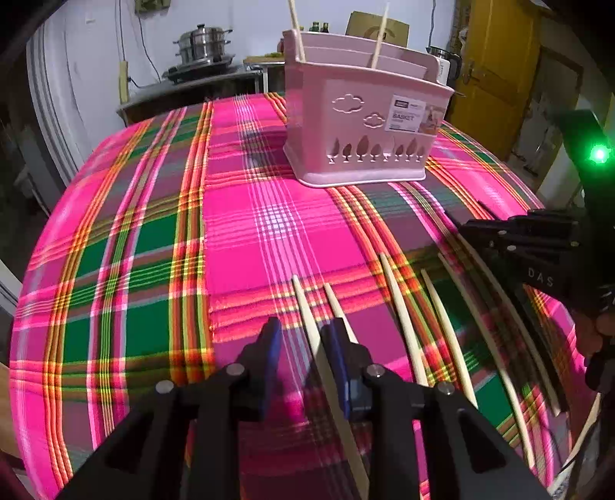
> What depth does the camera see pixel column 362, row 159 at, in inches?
Depth: 7.6 inches.
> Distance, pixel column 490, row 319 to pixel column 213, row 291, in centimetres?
About 19.5 centimetres, straight-line.
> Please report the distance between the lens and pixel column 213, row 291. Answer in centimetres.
Somewhere near 13.8 centimetres.
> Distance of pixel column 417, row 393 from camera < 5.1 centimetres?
No
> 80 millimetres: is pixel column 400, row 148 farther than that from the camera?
Yes
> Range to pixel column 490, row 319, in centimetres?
Depth: 13.1 centimetres.
